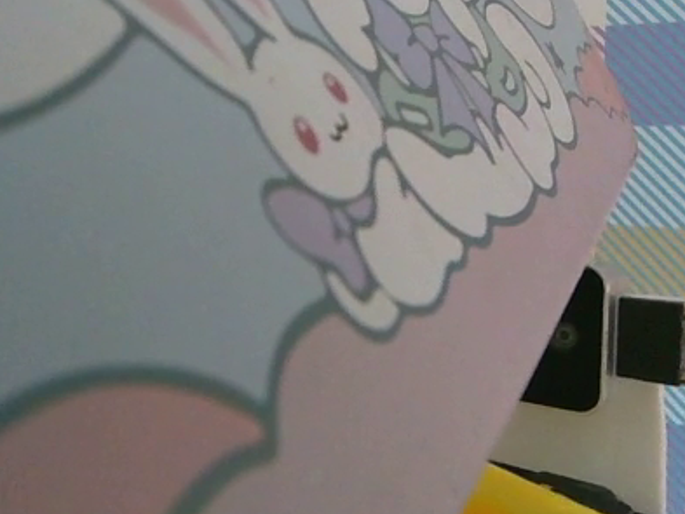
In camera coordinates, pixel x=398, y=6 has a depth of 8.2 cm.
Measured from the camera, the closer of pixel x=663, y=150 and pixel x=2, y=300 is pixel x=2, y=300.
Given pixel x=359, y=354 and pixel x=617, y=438, the farther one from the lens is pixel x=617, y=438.
Pixel x=373, y=274 appears at a camera distance of 6.5 cm.
The segment joining pixel x=2, y=300 and pixel x=373, y=274 has a length of 3.4 cm.
